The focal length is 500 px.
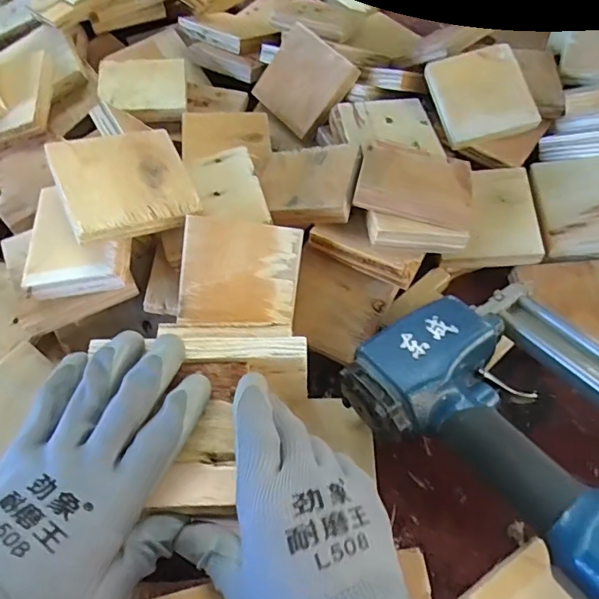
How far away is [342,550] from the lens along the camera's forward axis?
0.752ft

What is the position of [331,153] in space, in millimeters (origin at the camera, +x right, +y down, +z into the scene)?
(28, -125, 426)

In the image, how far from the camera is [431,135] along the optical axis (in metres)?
0.466

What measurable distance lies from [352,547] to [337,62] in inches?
16.64

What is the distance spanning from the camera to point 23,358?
0.358 metres

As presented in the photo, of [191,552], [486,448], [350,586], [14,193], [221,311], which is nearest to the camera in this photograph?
[350,586]

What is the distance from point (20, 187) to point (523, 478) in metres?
0.443

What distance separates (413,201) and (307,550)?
0.258 m

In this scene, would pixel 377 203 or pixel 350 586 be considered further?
pixel 377 203

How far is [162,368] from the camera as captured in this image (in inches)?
11.73

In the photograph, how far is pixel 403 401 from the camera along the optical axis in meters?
0.316

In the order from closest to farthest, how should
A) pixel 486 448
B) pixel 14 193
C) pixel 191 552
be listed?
pixel 191 552, pixel 486 448, pixel 14 193

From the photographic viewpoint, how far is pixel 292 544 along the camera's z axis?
22.5 centimetres

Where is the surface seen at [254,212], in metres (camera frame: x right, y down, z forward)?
(-0.034, -0.066, 0.375)

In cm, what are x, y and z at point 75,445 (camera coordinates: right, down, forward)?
(-12.2, 8.0, 27.2)

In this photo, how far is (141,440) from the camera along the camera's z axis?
27.5 centimetres

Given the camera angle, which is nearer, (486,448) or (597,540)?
(597,540)

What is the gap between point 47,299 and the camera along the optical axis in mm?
358

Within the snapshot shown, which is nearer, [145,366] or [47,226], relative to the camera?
[145,366]

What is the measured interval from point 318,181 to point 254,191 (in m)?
0.056

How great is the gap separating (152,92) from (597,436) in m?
0.510

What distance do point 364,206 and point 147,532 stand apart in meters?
0.265

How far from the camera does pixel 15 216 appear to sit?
1.359ft
